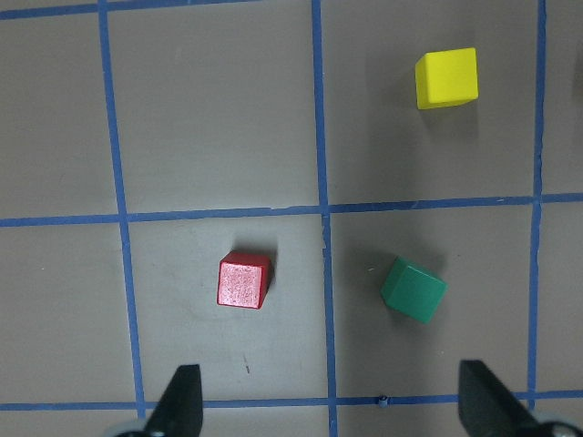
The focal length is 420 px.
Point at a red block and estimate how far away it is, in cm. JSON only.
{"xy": [243, 272], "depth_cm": 45.6}
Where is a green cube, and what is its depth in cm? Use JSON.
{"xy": [414, 291], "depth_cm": 45.0}
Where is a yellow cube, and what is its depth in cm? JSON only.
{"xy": [446, 75], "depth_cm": 42.4}
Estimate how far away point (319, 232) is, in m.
0.50
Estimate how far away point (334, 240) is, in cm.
49.9
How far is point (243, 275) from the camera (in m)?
0.46
